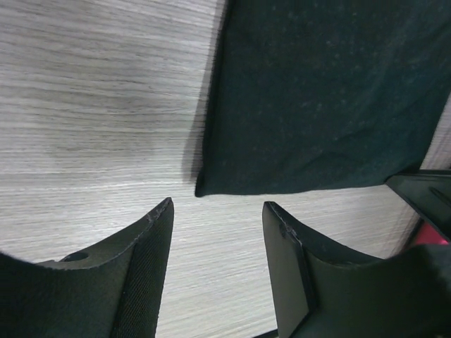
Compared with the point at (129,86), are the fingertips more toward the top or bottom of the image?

Bottom

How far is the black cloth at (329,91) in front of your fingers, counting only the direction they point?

~85 mm

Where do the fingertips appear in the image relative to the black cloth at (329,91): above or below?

Below

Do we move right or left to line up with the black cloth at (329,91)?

Right

